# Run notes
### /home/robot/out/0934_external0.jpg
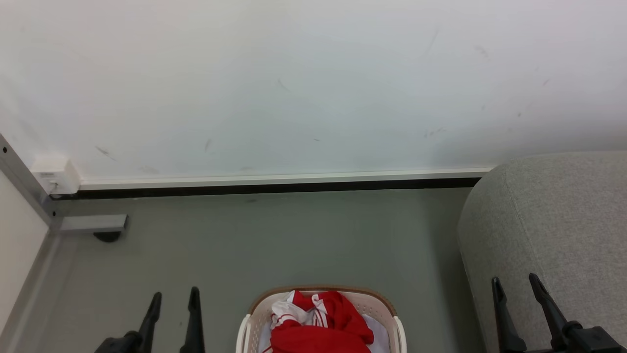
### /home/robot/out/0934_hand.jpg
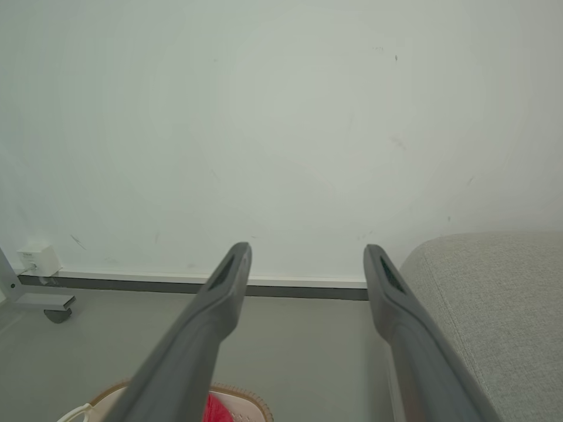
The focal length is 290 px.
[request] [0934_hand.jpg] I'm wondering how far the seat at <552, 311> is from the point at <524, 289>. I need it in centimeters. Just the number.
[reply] 3.8
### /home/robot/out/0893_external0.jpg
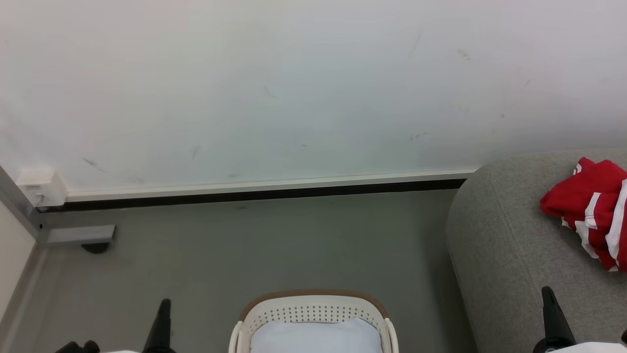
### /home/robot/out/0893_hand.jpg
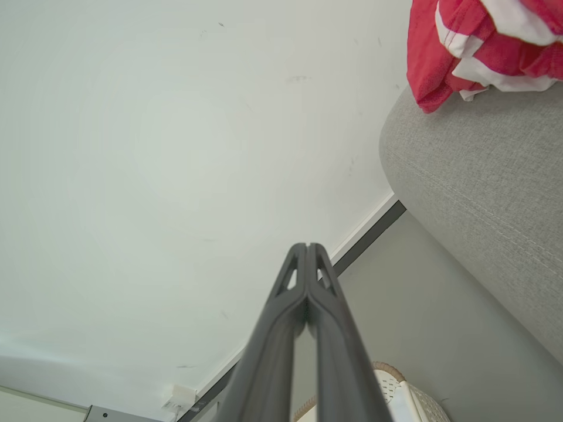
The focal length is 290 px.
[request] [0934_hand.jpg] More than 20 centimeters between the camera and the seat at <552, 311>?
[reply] yep
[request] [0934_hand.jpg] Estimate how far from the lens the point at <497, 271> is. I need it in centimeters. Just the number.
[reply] 31.0
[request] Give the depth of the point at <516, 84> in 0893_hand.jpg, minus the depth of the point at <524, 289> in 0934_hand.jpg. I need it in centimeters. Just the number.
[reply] -8.5
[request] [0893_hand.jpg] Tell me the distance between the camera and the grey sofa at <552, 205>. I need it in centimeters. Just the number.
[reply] 15.8
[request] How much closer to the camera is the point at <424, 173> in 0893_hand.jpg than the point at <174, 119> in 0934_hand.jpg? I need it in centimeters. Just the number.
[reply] 39.1
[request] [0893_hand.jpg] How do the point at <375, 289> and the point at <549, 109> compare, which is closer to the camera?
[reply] point at <549, 109>
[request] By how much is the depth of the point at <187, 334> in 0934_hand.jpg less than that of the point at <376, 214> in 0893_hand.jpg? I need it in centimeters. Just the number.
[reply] 67.3
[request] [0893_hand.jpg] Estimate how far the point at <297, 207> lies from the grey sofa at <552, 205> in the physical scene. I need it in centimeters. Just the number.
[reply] 58.0
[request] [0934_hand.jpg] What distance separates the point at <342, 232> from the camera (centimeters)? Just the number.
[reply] 70.9
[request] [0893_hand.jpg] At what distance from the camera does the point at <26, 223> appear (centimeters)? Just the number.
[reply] 69.0
